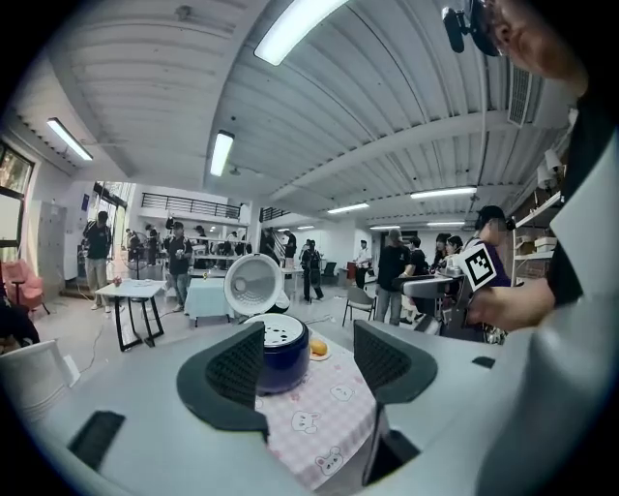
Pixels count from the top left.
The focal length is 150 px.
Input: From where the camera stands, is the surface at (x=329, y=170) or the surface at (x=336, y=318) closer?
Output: surface at (x=329, y=170)
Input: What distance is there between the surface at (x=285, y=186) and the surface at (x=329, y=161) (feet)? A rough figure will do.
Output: 5
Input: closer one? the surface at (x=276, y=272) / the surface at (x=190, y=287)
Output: surface at (x=276, y=272)
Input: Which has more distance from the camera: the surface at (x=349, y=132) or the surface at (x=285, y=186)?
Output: surface at (x=285, y=186)
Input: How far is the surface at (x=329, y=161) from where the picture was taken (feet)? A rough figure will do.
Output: 8
